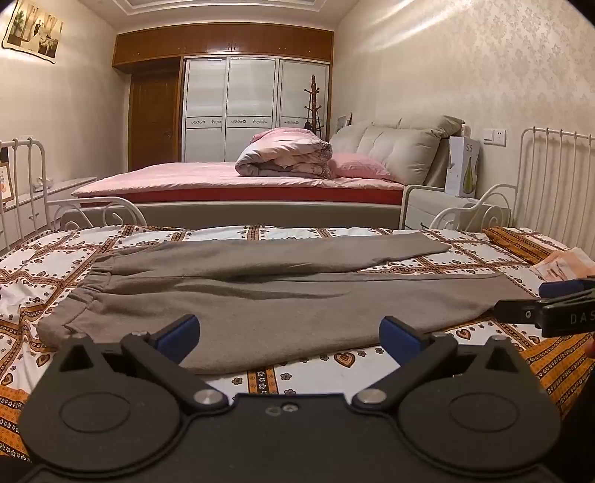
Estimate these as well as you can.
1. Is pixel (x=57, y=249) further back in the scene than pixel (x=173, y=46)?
no
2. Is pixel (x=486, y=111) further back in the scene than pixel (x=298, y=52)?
no
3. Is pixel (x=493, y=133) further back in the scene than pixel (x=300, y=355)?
yes
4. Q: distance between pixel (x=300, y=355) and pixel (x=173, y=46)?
451 cm
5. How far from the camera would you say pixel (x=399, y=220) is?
147 cm
